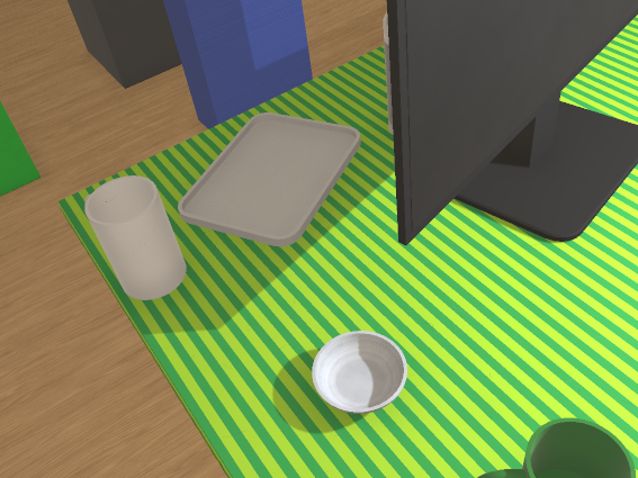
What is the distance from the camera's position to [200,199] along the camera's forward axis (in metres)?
0.792

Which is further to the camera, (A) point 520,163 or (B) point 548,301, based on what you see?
(A) point 520,163

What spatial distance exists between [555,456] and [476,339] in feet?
0.445

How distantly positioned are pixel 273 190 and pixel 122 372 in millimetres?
785

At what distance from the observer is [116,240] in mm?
629

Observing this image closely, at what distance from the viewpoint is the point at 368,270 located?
68.5 centimetres

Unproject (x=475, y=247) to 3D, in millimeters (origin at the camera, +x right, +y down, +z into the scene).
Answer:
(162, 9, 690)

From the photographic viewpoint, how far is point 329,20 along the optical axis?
7.826 feet

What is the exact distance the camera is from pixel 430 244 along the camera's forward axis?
70.0 centimetres

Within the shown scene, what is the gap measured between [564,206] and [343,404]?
1.064 ft

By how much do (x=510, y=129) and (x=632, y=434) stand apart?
289mm

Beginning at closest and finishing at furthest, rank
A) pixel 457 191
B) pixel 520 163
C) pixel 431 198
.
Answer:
1. pixel 431 198
2. pixel 457 191
3. pixel 520 163

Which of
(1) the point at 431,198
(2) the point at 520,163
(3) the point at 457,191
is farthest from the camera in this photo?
(2) the point at 520,163

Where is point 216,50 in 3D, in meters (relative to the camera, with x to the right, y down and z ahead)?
(-0.271, -0.501, 1.744)

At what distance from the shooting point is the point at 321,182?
788mm

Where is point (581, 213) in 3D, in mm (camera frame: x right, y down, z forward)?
(273, -27, 693)

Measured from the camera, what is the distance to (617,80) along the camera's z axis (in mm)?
867

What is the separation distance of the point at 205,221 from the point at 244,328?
0.159 metres

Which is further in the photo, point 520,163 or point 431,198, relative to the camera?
point 520,163

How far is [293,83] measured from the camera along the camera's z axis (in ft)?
6.415

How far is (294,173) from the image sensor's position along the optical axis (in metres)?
0.805

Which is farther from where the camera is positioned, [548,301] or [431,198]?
[548,301]

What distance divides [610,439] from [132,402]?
1.076m
